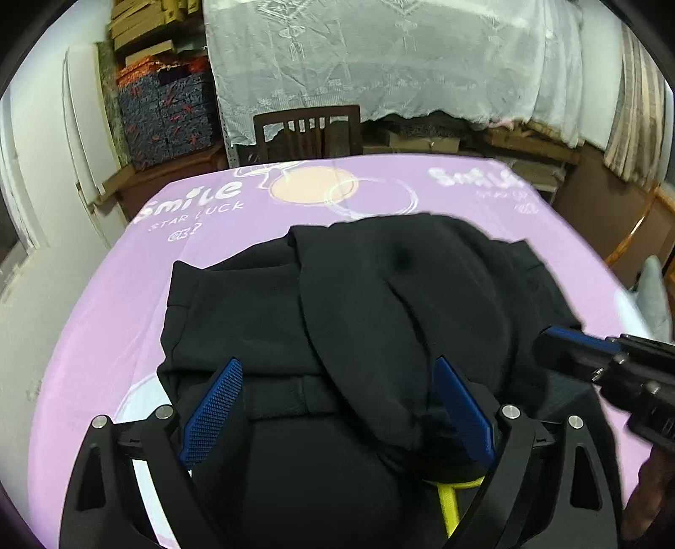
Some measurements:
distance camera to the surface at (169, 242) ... 13.0 in.
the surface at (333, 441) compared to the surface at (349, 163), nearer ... The surface at (333, 441).
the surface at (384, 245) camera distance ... 8.8 in.
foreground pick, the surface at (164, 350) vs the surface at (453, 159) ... The surface at (164, 350).
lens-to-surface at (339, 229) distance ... 9.5 in.
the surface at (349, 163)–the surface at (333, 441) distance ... 19.5 in.
